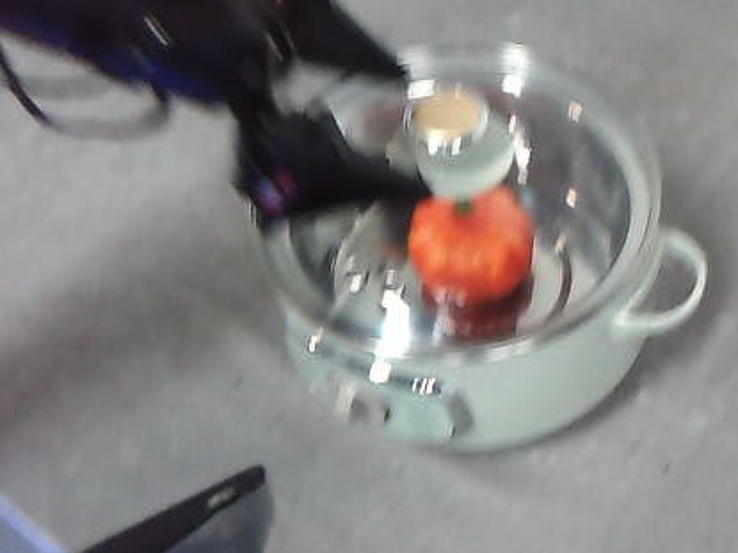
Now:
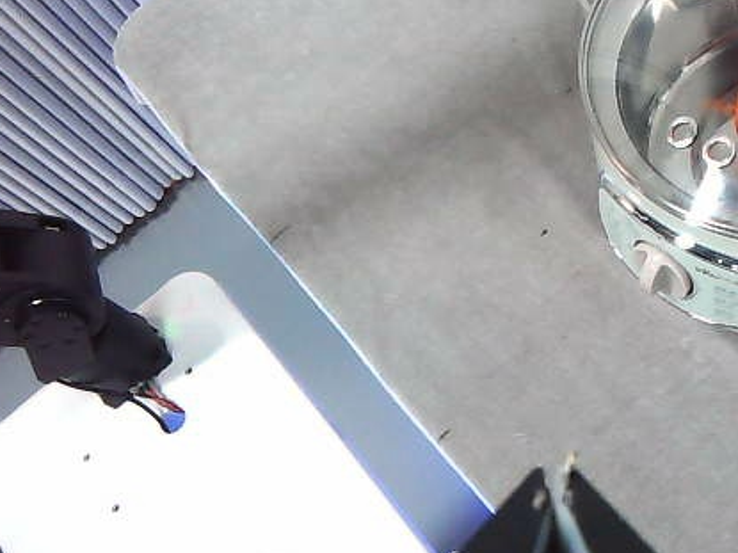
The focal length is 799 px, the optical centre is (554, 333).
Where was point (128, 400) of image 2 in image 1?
out of view
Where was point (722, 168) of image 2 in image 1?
[409, 302]
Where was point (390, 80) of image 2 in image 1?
[51, 248]
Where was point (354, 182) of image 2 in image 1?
[16, 356]
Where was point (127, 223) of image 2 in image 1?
out of view
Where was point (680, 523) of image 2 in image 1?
out of view
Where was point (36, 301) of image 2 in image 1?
out of view
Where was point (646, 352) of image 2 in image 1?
[359, 483]
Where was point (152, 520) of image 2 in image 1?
out of view
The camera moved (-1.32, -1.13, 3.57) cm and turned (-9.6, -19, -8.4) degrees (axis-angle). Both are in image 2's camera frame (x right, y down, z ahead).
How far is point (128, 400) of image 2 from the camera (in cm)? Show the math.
Match in image 1: out of view, so can't triangulate
Depth by eye ≈ 58.4 cm
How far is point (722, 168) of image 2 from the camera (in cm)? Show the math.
Match in image 1: (409, 302)
Lens distortion: small
Corrected for the turn = (409, 302) rotated by (9.6, 19, 8.4) degrees = (692, 164)
Shift in x = 692 − 722 = -30 px
Pixels from centre = 692 − 554 = 138 px
Depth = (focal length × move right − pixels from centre × move ahead) / shift = (799 × (-1.32) − 138 × 3.57) / (-30) = (-1054.68 − 492.66) / (-30) = -1547.34 / (-30) = 51.6 cm
